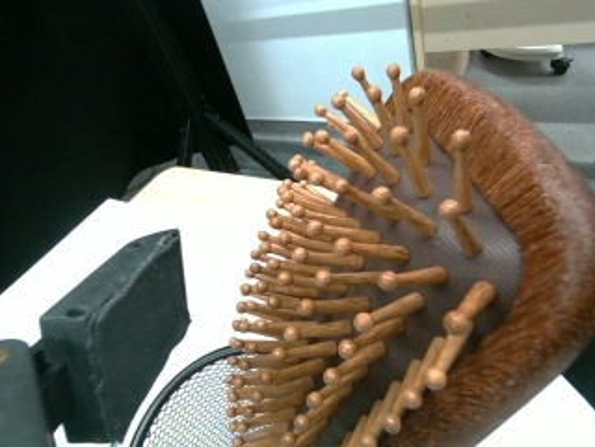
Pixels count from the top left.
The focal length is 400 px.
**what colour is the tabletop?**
white

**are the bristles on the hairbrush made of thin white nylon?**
no, they're thick brown wooden-looking pins

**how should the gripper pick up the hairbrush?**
grip it by the handle or the solid frame rather than by the pins, so they don't get bent or pulled out.

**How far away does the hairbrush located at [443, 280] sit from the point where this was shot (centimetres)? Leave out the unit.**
5.9

